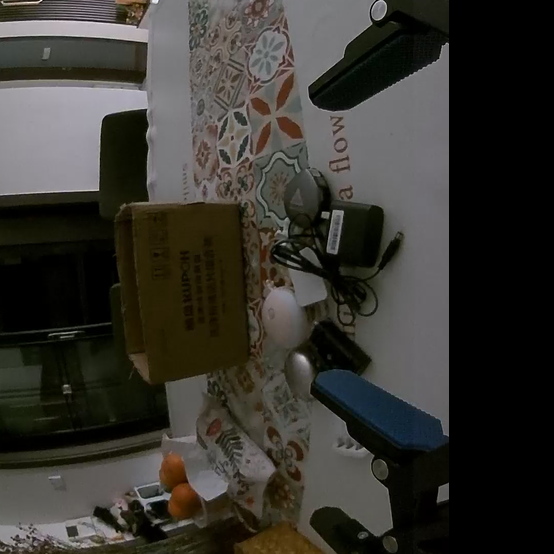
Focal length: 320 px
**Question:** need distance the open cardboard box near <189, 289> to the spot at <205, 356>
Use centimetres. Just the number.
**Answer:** 9.4

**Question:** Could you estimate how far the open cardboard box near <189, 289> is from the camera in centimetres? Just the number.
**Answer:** 38.9

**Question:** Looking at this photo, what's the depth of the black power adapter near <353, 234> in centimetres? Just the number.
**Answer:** 23.9

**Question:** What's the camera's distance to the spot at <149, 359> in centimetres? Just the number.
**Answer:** 36.8

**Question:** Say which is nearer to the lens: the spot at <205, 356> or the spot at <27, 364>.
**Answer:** spot at <205, 356>

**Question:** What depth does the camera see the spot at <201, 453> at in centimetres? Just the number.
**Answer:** 47.7

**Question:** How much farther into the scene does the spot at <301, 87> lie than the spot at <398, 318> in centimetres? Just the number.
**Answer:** 5.2

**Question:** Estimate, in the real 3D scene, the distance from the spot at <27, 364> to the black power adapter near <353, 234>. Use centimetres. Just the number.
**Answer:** 179.2

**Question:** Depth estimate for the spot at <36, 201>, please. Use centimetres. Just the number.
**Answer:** 131.3

